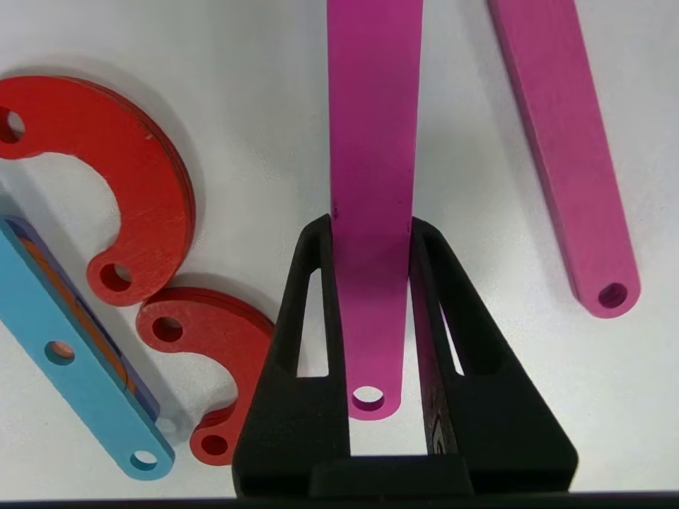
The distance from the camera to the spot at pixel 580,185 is 5.1 inches.
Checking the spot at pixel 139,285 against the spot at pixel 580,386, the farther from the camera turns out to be the spot at pixel 580,386.
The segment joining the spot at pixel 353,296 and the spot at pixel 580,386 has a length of 4.0 inches.
